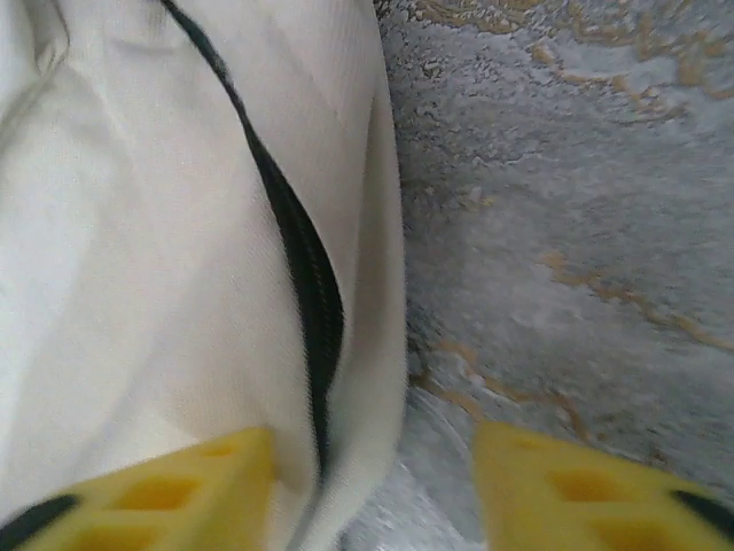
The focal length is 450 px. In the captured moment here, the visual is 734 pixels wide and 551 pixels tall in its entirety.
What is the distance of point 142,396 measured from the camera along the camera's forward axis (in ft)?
0.393

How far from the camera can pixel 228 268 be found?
100 mm

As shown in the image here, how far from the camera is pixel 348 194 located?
0.089 metres

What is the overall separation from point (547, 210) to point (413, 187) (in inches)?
1.32

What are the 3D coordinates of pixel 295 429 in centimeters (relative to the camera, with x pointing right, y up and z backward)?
(-1.5, -3.2, -9.4)

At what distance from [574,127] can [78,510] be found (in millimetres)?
113

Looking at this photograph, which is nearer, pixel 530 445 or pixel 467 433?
pixel 530 445

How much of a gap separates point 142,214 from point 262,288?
5.7 cm

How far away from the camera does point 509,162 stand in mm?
105

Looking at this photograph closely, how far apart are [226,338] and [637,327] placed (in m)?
0.089

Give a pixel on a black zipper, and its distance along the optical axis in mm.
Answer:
(304, 277), 92 mm

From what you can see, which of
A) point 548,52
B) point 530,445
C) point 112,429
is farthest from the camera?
point 112,429

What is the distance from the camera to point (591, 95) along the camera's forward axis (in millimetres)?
96

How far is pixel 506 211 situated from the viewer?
10.6 cm

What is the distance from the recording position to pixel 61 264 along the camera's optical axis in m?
0.143

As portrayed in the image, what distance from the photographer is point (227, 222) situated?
104mm

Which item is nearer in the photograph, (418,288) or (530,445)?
(530,445)

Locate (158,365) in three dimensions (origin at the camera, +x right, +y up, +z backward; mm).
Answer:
(-54, -23, -115)
